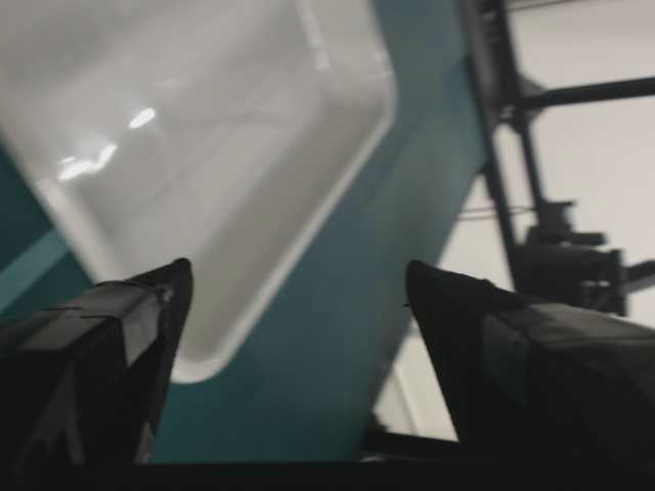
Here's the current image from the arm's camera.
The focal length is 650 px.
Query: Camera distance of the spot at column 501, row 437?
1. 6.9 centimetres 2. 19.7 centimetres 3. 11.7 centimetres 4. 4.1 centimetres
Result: 3
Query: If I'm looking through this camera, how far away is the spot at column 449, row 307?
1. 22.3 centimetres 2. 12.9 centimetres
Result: 2
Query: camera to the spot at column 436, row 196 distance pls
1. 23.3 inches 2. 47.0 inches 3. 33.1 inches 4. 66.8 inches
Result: 1
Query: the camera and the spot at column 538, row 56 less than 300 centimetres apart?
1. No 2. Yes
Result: 2
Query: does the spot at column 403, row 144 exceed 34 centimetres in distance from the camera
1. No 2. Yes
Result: 2
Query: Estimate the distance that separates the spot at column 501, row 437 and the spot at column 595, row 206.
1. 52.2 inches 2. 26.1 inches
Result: 1
